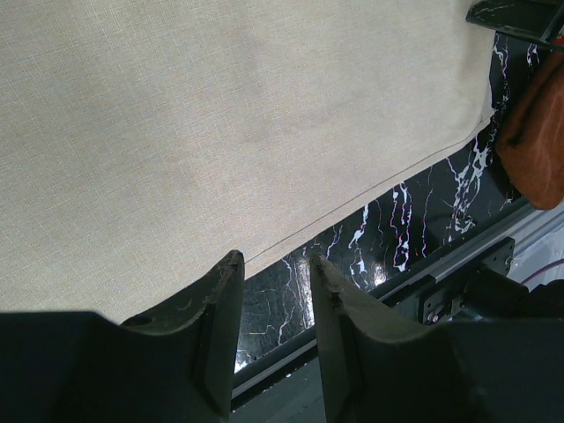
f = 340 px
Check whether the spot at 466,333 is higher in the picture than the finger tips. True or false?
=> false
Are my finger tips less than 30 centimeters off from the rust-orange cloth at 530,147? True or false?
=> false
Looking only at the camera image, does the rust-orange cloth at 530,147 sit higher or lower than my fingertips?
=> higher
